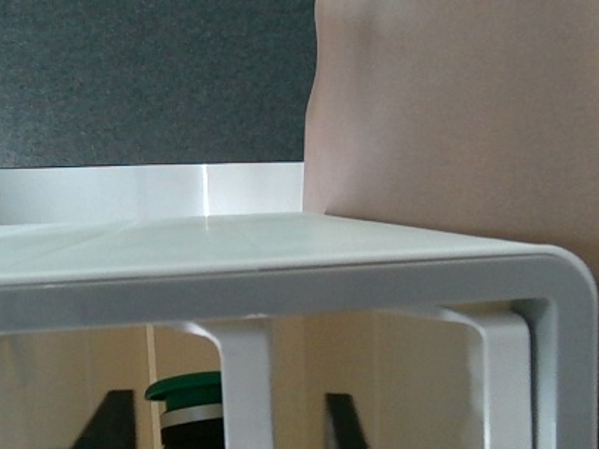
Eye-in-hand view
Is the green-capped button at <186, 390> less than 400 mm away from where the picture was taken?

Yes

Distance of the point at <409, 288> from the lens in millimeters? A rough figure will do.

136

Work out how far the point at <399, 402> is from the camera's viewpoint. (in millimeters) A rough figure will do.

233

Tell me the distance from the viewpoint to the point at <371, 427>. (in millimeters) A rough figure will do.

270

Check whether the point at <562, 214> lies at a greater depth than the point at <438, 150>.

No

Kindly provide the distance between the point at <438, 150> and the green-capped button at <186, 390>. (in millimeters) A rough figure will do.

145

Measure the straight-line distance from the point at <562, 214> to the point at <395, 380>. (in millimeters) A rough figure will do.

103

